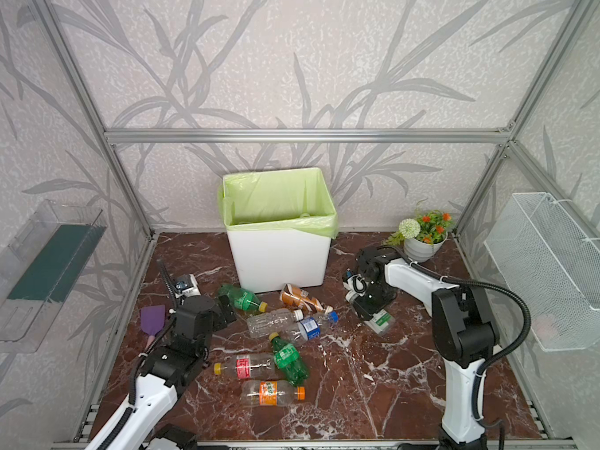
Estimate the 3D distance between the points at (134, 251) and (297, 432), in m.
0.847
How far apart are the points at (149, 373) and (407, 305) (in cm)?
78.5
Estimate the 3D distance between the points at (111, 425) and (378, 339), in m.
0.716
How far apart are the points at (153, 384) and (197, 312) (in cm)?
13.1
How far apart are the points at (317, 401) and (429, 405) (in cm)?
28.8
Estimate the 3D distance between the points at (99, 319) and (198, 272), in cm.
32.5
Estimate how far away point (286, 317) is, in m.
0.942
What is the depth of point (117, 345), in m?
0.969
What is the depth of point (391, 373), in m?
0.893
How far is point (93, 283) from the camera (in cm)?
94.8
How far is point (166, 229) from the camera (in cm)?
127.8
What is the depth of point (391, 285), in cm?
74.9
